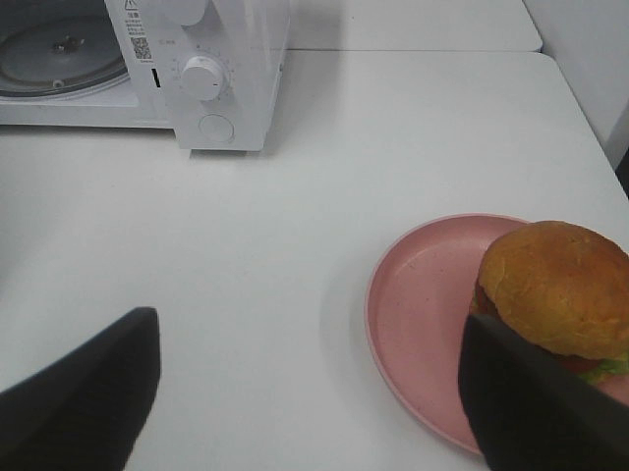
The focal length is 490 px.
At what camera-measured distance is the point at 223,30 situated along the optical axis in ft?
1.41

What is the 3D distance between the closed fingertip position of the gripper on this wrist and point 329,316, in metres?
0.28

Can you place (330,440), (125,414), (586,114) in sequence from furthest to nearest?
(586,114) → (330,440) → (125,414)

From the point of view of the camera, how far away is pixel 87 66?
566 millimetres

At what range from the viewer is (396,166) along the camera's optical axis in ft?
1.71

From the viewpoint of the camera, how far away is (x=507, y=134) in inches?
21.61

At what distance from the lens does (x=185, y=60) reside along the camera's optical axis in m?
0.45

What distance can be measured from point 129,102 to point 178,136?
0.207 feet

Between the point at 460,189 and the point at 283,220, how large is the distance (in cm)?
18.0

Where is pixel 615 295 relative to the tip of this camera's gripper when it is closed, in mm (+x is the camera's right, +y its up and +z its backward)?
(162, -11, -148)

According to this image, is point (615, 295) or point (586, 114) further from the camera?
point (586, 114)

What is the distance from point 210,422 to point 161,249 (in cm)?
17.0

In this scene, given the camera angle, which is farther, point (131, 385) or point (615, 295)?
point (615, 295)

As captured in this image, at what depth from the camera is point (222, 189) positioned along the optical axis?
1.652ft

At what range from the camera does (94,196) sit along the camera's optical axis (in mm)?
500

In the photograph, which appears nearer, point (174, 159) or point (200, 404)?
point (200, 404)

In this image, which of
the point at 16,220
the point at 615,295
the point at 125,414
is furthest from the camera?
the point at 16,220

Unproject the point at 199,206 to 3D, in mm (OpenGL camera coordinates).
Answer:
(-115, 11, -488)

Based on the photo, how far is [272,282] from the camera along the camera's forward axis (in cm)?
42.2

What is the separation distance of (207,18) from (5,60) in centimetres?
31.9

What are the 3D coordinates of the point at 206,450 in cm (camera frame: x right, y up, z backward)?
(-7.2, -15.6, -33.1)

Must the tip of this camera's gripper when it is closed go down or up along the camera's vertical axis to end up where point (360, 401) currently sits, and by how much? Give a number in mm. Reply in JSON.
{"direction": "down", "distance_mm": 99}

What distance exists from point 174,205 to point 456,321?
28.7 centimetres

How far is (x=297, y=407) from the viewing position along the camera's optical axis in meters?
0.35

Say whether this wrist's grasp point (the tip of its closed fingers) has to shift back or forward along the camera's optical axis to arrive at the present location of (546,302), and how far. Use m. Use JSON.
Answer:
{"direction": "forward", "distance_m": 0.162}

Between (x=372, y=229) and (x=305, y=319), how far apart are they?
0.11 m

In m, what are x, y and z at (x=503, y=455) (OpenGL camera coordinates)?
(0.038, -0.047, -0.099)
